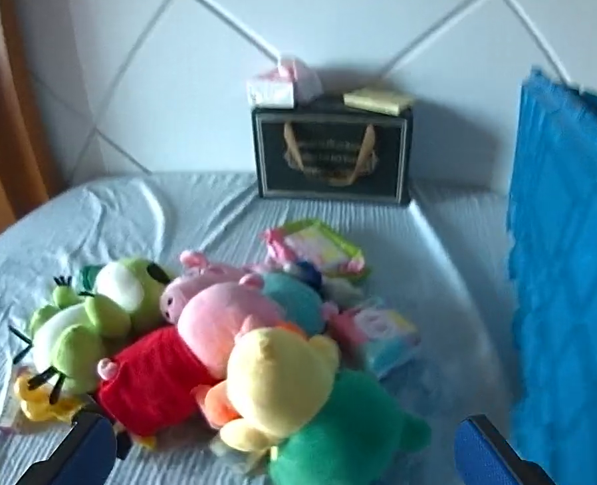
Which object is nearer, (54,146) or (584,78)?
(584,78)

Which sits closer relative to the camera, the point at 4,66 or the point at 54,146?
the point at 4,66

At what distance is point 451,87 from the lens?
27.79 inches

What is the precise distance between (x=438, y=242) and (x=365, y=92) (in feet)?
0.999

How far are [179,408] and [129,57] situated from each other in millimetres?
730

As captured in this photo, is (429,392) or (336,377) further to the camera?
(429,392)

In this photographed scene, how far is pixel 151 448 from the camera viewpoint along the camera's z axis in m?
0.351

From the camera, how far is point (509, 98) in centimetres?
69.1

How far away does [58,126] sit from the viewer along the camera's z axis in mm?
862

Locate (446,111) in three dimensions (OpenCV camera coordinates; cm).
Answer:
(28.5, -26.0, 73.2)

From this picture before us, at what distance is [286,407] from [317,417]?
0.093ft

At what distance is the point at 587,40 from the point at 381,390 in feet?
2.526

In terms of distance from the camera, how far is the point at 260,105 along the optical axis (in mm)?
659

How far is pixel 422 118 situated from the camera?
29.56 inches

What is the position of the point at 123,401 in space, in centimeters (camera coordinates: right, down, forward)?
(-16.1, 14.2, 33.0)

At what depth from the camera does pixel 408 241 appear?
0.618 metres

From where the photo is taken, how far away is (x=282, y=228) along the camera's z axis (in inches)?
23.66
